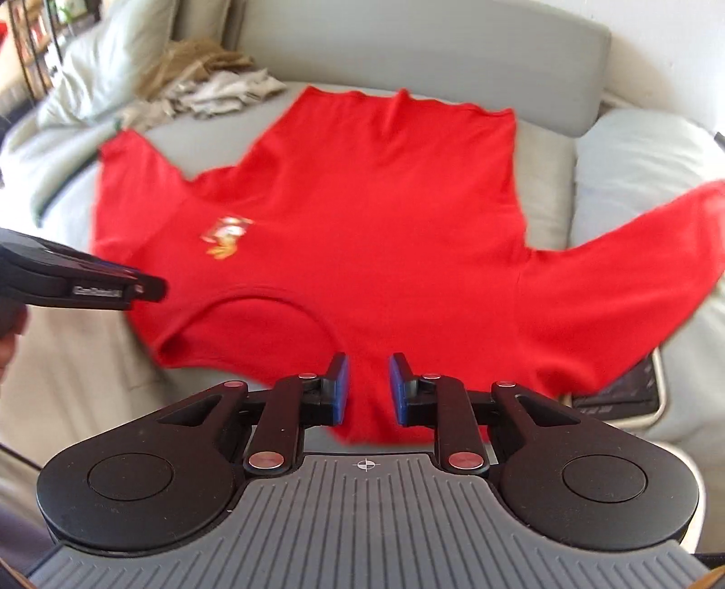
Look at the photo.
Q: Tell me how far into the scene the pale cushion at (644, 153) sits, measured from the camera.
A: 34 centimeters
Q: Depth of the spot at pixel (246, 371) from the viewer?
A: 21 centimeters
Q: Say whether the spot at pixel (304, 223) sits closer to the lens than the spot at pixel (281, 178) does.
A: yes
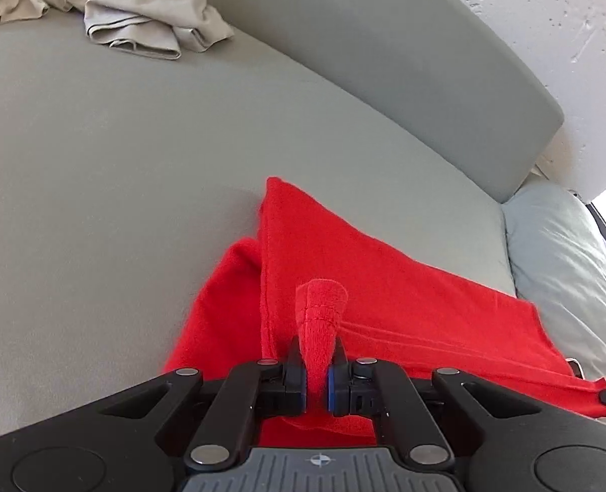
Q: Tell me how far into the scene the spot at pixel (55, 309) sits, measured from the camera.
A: 16 centimeters
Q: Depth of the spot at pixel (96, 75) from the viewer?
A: 28 centimeters
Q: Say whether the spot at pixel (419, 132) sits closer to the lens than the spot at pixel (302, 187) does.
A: no
